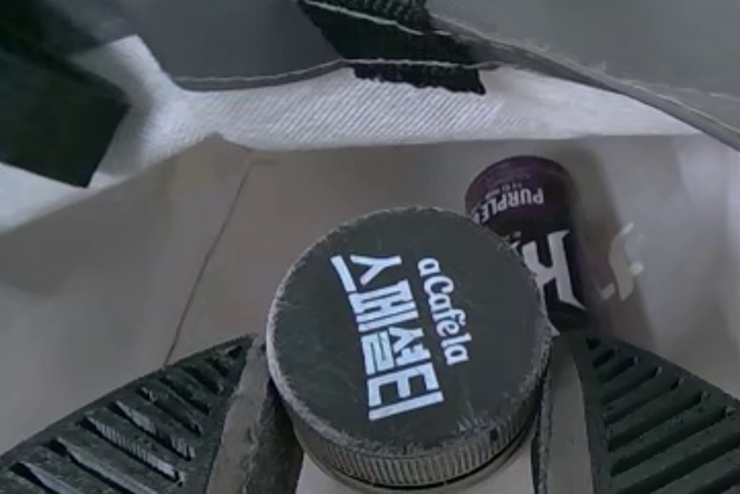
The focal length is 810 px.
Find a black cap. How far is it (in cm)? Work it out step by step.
Location: (404, 328)
Endpoints: (360, 221), (462, 476)
Apparent size = √((462 - 360)² + (476 - 221)²) = 275 px
Physical size ≈ 3.9 cm
Distance = focal length × physical size / apparent size = 810 × 3.9 / 275 = 11.5 cm
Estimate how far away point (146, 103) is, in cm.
17.9
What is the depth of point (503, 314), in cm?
10.7
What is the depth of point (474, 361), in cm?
10.4
